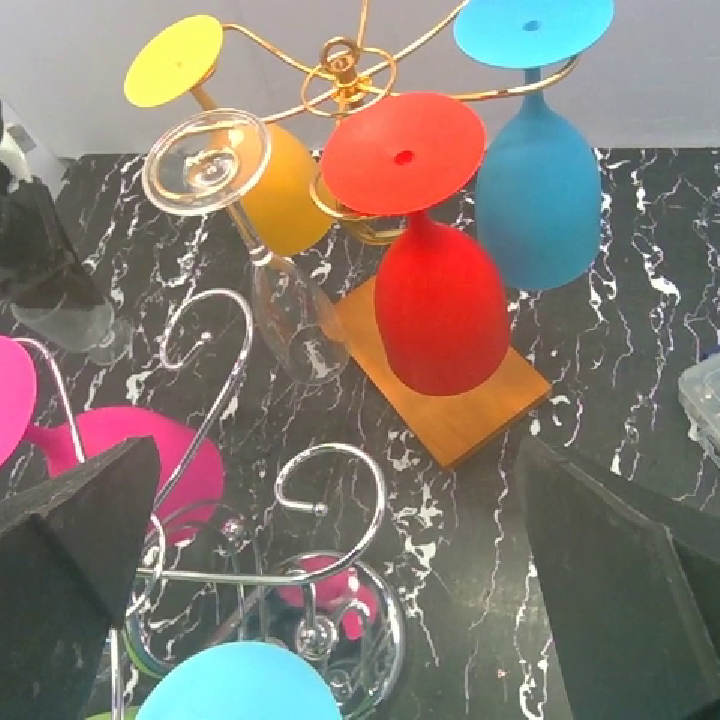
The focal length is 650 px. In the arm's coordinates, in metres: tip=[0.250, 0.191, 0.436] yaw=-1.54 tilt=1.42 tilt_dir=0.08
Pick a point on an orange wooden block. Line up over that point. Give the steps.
Orange wooden block: pixel (461, 420)
Spot straight below the gripper: (497, 659)
Offset right in the picture ≈ -0.004 m
Offset up in the picture ≈ 0.192 m
Picture right, in the arm's axes = (cos(yaw), sin(yaw)) = (cos(-1.54), sin(-1.54)) = (0.031, -1.000)
Picture up, in the arm's axes = (-sin(yaw), cos(yaw)) = (1.000, 0.031)
Move = offset right × picture right + offset up × picture up = -0.004 × (0.031, -1.000) + 0.192 × (1.000, 0.031) = (0.192, 0.010) m
Goal = tip + move = (0.250, 0.191) + (0.192, 0.010) = (0.442, 0.201) m
Distance to move = √(0.192² + 0.010²) = 0.192 m
Lined up to begin with (within 0.02 m)? 0.192 ≥ 0.02, so no
